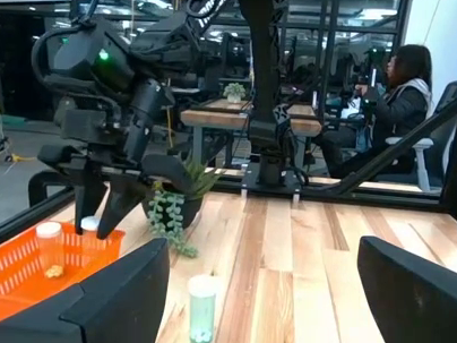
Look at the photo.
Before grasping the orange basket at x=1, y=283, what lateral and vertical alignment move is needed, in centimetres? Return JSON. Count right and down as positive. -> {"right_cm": -25.6, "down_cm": 16.7}
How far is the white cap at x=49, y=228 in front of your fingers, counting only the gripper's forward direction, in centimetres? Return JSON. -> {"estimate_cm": 28.6}
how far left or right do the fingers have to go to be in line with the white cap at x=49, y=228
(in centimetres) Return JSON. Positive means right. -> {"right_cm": -22.7}
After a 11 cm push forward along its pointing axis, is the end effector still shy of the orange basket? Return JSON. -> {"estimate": true}
